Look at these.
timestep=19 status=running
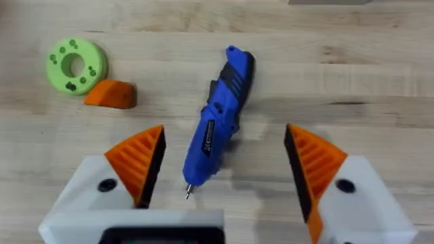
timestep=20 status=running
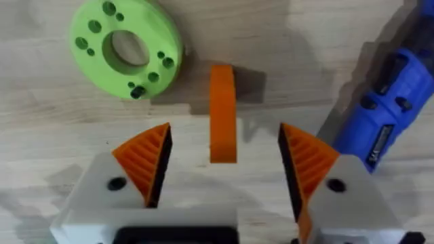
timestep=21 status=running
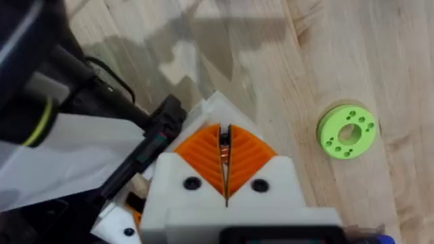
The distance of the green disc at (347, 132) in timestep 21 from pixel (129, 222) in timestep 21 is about 35 centimetres.
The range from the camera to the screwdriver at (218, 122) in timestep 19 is 34 centimetres.
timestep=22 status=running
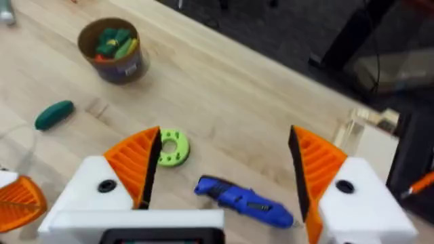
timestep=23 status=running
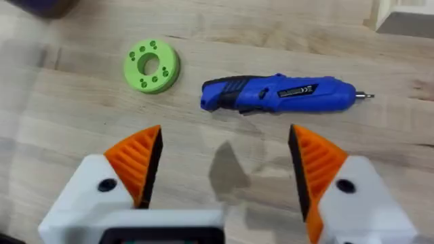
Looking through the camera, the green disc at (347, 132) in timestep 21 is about 40 centimetres away.
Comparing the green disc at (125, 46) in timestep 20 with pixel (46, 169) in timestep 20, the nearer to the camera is the green disc at (125, 46) in timestep 20.
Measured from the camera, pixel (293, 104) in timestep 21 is 39 centimetres away.
